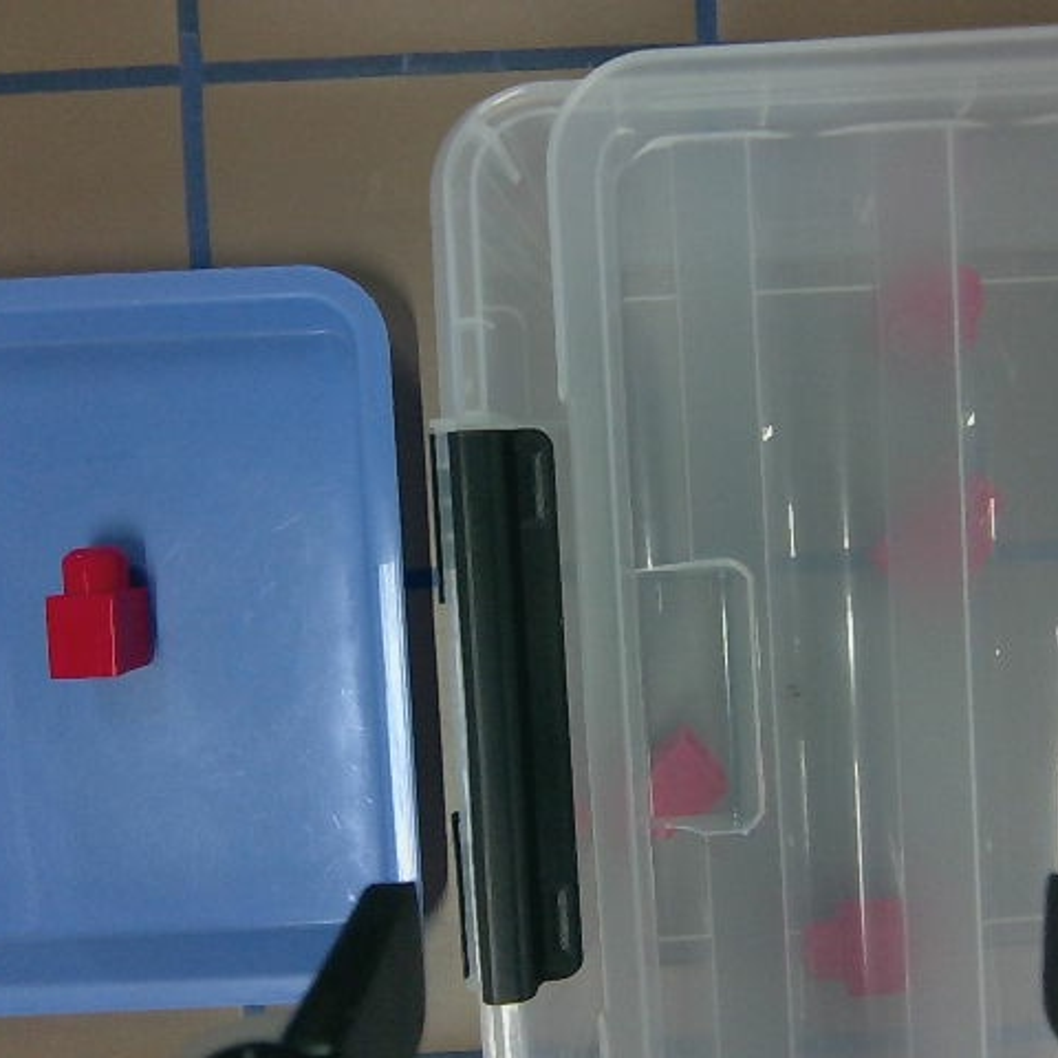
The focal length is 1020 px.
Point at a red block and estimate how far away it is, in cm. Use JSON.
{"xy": [100, 618], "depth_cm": 45.0}
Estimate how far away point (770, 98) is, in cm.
28.8
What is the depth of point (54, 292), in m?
0.44
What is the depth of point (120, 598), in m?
0.46
